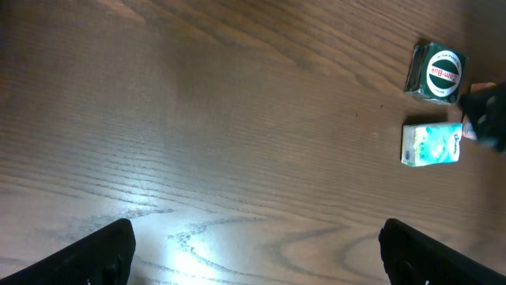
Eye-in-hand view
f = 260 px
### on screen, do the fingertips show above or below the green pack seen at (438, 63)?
below

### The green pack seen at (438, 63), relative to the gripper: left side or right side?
right

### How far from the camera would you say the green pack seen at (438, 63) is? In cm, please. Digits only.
31.4

